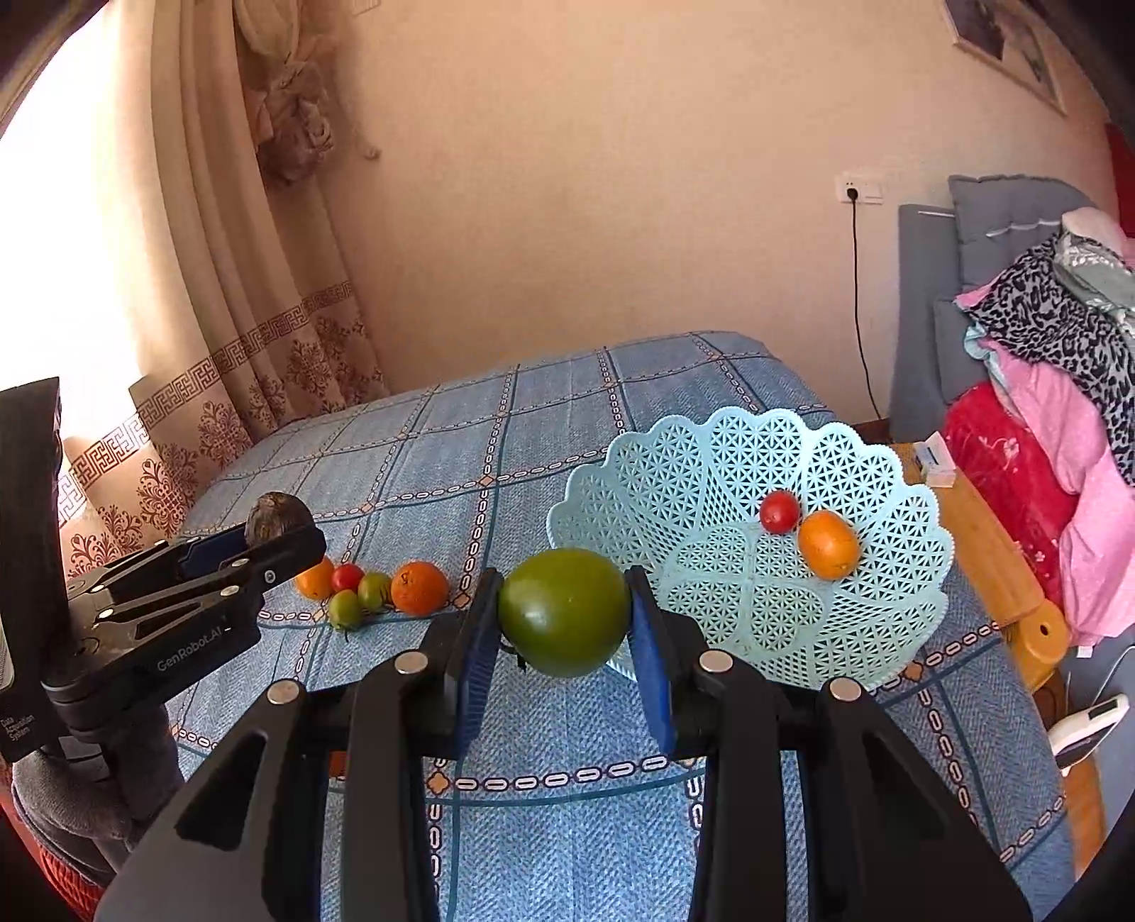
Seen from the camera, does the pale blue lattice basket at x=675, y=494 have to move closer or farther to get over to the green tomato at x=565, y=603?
closer
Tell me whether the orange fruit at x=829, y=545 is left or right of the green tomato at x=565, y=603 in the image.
right
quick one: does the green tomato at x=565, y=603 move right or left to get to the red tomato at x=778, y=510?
right
